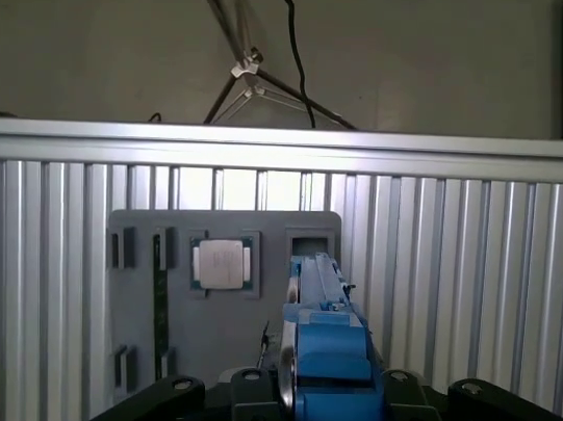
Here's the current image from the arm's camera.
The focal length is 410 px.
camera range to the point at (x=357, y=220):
14.3 in
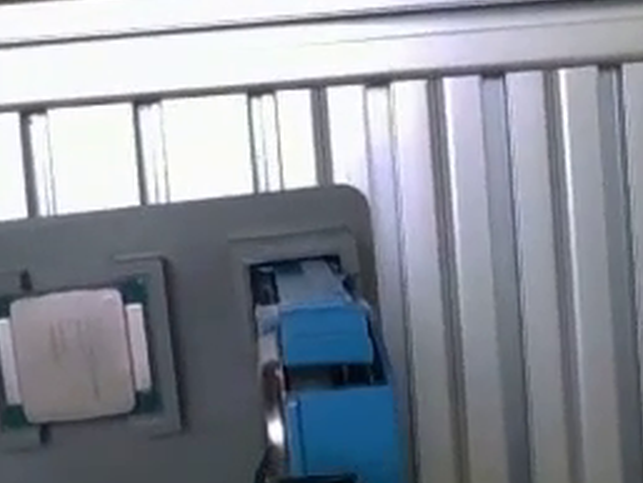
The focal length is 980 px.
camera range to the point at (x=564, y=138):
13.6 in
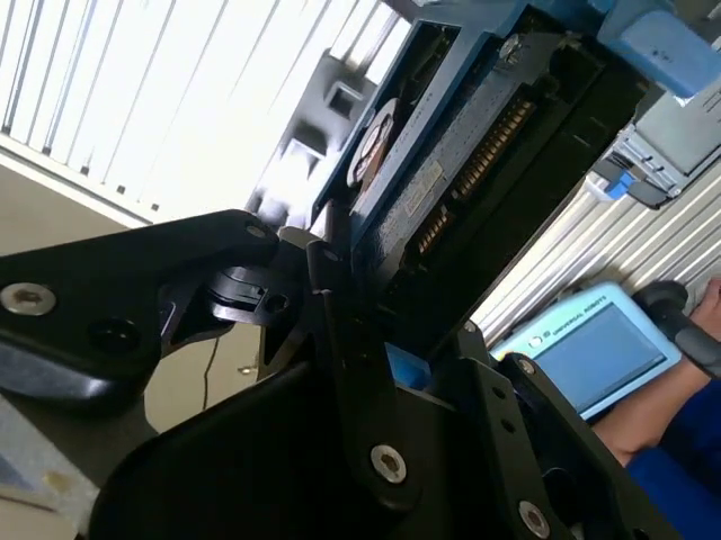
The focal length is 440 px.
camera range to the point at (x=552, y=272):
23.0 in
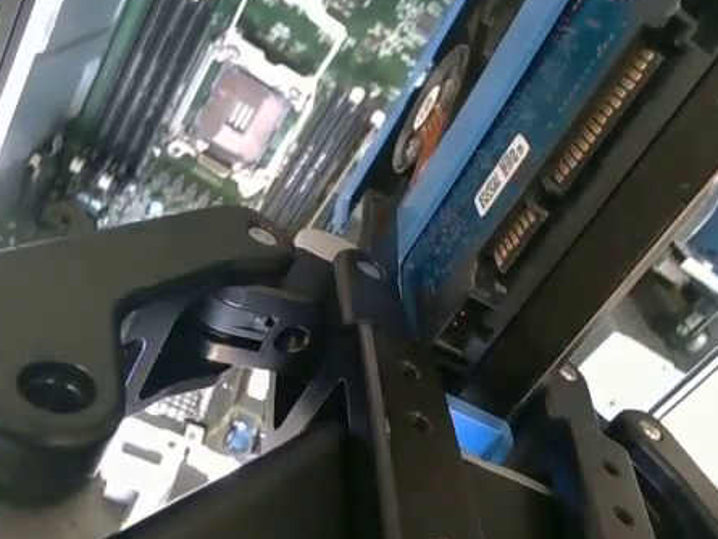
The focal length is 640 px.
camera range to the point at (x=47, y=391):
2.7 in
